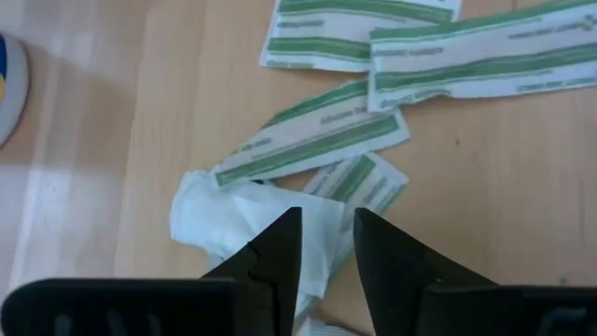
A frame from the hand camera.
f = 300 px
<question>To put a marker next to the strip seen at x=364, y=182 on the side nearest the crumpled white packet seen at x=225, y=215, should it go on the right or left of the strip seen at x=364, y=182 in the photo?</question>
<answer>left</answer>
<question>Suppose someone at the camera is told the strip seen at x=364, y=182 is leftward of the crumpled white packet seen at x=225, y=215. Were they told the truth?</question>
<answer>no</answer>
